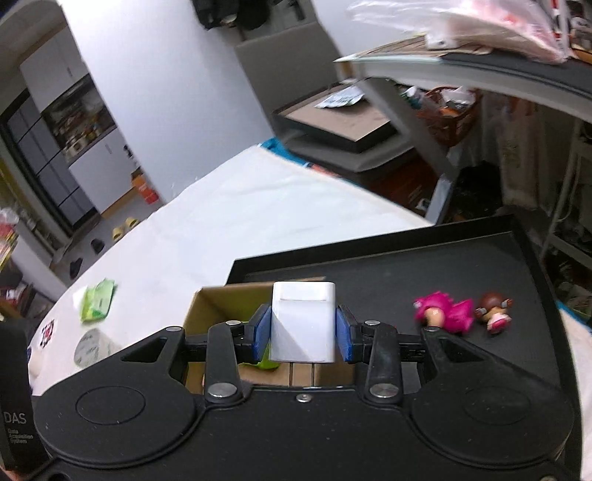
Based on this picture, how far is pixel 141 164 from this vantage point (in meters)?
1.401

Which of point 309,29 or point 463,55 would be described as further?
point 309,29

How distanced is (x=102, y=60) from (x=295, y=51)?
114.9 centimetres

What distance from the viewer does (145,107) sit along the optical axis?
49.39 inches

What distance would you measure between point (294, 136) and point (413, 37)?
513mm

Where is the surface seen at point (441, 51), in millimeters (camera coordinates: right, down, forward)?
(172, -241, 251)

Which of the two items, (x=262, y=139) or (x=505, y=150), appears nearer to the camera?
(x=505, y=150)

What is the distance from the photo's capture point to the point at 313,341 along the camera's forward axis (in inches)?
4.66

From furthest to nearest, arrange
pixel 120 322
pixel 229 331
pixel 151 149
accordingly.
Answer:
pixel 151 149
pixel 120 322
pixel 229 331

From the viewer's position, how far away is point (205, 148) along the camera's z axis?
1563mm

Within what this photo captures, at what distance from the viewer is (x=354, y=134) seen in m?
0.620

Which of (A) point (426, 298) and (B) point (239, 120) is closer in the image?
(A) point (426, 298)

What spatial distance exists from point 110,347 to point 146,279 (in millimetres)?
184

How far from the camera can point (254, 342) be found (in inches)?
3.65

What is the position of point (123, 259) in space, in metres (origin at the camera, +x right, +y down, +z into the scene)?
(-0.482, 0.042, 0.621)

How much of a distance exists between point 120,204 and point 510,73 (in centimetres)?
301.8

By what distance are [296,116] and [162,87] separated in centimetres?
105.6

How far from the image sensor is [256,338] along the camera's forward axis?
0.096 m

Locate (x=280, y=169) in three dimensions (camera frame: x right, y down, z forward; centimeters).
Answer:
(-5.6, -17.3, 62.8)

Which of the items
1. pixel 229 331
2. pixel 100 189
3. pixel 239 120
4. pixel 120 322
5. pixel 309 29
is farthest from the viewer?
pixel 100 189

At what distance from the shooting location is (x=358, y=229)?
0.407 m

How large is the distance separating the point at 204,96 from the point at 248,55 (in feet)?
2.732

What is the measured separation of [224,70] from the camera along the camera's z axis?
4.555 feet
